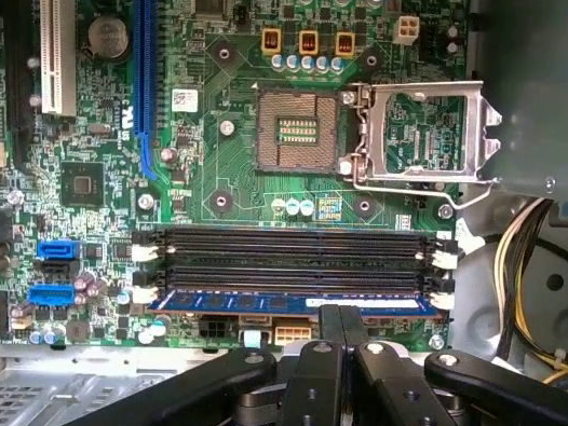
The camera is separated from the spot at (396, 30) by 20 cm.
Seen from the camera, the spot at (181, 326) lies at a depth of 23 cm.
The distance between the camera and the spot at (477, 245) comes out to 22 cm.
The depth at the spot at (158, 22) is 21 cm.
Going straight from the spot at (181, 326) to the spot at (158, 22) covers 16 cm.
